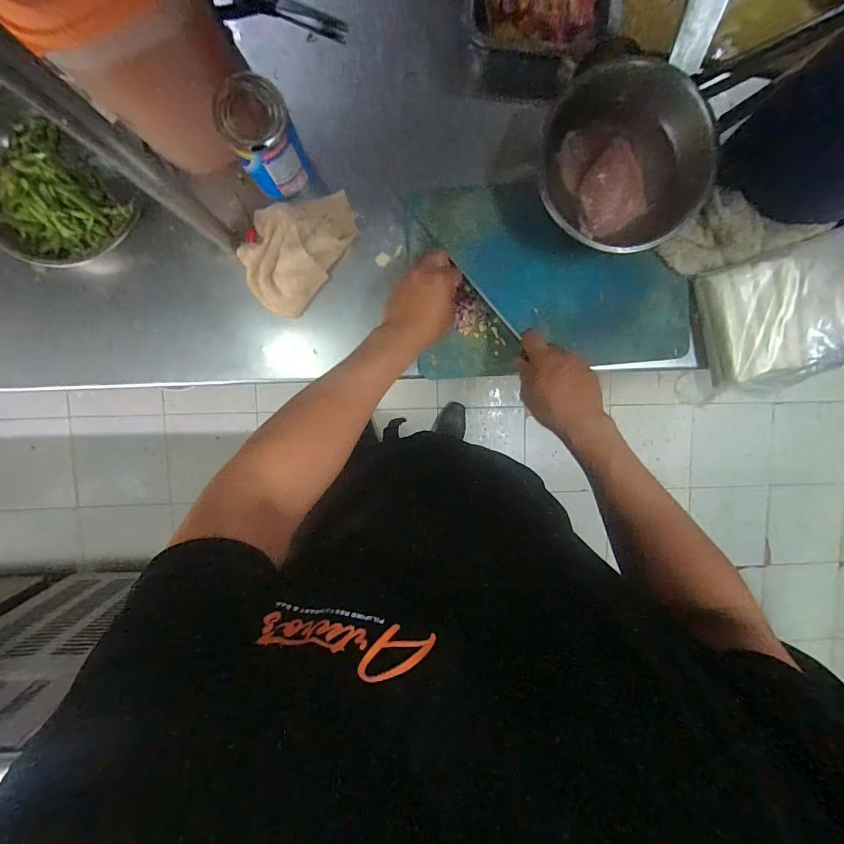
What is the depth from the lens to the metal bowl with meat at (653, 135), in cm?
47.7
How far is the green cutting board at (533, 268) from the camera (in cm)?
53.5
